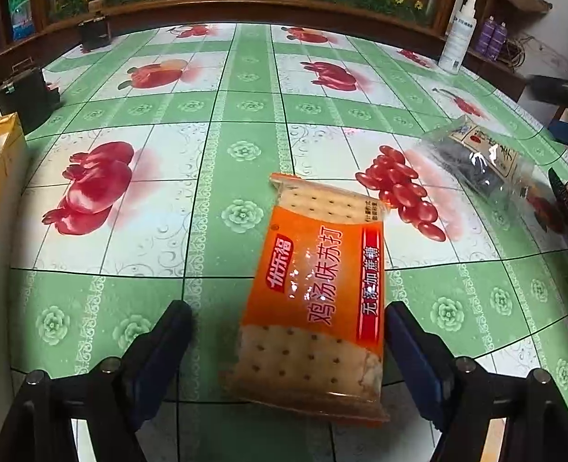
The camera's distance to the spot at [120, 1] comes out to 29 in.
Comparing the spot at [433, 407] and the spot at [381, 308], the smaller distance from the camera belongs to the spot at [433, 407].
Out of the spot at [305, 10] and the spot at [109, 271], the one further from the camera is the spot at [305, 10].
